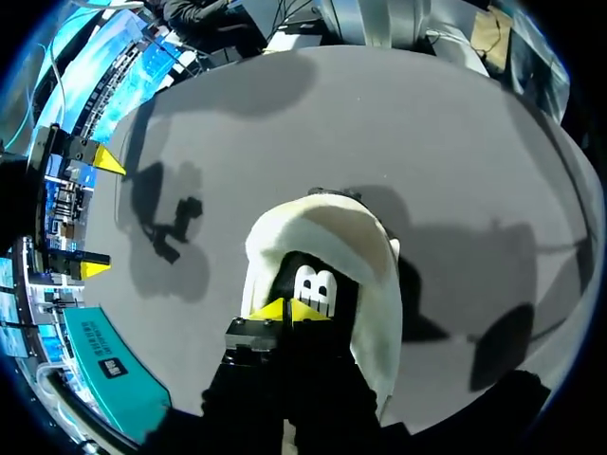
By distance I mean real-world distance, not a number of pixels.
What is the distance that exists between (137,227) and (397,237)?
380 mm

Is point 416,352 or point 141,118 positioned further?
point 141,118

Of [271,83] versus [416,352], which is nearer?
[416,352]

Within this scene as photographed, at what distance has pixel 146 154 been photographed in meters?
0.295

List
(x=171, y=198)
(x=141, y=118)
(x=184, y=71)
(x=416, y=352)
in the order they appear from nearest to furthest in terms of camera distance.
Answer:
(x=416, y=352) → (x=171, y=198) → (x=141, y=118) → (x=184, y=71)

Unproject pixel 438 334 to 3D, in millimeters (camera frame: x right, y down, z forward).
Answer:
(127, 96, 127)

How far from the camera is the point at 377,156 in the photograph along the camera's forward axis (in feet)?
0.543

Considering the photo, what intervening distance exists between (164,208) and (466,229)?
1.195 ft

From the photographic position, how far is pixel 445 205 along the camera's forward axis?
0.141 meters

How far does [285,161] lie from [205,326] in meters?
0.209

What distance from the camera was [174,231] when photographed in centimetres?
23.4

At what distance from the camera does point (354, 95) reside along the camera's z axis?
0.180 m

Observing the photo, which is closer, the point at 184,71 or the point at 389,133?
the point at 389,133

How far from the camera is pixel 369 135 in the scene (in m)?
0.170

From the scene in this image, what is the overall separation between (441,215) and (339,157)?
108mm

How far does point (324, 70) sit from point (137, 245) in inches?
15.52

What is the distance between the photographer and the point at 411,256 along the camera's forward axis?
0.147 m

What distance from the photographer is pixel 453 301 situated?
0.127 meters

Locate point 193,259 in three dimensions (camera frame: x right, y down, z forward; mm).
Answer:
(-123, 39, 216)

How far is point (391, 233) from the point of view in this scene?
15.5 cm

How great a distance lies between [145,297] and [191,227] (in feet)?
0.547

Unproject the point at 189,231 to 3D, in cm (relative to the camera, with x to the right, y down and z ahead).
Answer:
(-13.3, 0.6, 22.4)

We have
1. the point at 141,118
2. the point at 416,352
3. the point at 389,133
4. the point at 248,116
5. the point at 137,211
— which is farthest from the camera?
the point at 141,118
